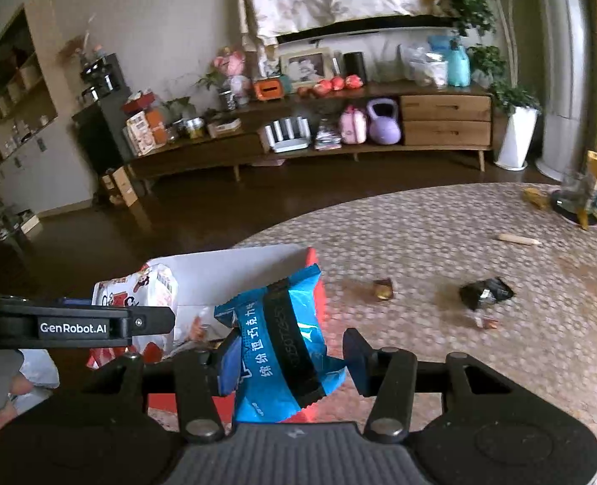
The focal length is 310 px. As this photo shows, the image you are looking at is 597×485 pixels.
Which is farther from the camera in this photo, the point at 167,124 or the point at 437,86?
the point at 167,124

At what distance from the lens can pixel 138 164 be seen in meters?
2.215

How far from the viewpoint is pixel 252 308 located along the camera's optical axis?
0.136 m

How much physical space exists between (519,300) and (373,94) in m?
1.462

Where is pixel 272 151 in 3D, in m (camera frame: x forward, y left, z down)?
(1.953, 0.163, -0.583)

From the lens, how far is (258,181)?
2.043m

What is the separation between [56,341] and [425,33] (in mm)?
2080

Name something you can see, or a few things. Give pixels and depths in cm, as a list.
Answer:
- patterned tablecloth (424, 240): 53.7 cm
- wooden stick (519, 240): 46.8 cm
- black wrapper (487, 292): 37.9 cm
- tiny red sweet (487, 323): 36.2 cm
- blue packet (281, 345): 12.6 cm
- small gold candy (383, 289): 43.9 cm

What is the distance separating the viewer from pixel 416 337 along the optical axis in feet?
1.281

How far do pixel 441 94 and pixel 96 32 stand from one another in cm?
264.2

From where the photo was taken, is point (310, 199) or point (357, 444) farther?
point (310, 199)

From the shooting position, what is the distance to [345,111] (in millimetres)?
1699

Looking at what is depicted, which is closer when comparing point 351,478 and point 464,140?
point 351,478

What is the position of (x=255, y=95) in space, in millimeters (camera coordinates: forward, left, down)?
(1941, 282, -987)

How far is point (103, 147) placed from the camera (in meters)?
2.153

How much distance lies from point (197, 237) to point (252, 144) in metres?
0.669

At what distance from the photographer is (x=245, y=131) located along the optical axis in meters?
1.900

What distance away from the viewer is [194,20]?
1.704 metres
